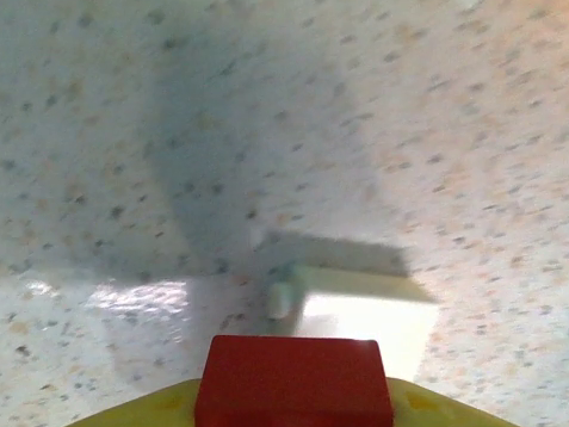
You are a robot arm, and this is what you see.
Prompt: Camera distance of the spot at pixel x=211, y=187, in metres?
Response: 0.114

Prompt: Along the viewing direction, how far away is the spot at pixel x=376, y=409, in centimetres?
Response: 7.2

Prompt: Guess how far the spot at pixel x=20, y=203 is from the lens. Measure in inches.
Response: 4.1

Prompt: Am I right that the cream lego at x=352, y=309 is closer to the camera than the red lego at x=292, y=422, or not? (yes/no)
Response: no

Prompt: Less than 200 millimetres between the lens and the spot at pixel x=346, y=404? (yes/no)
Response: yes

